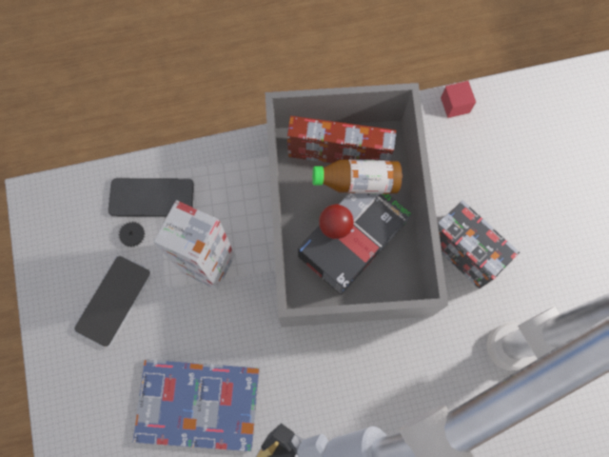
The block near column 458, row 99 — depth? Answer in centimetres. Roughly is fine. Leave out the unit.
111
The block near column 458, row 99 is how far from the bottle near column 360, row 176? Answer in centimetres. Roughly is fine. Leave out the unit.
27
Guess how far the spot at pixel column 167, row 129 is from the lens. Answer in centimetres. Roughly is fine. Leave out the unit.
209
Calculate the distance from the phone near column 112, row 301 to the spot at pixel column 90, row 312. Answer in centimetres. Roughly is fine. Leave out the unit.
4
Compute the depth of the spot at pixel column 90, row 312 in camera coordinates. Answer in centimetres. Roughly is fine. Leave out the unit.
104
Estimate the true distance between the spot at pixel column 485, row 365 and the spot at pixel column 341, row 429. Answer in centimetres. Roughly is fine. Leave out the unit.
26
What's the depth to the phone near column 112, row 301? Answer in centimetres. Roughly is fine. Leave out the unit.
105
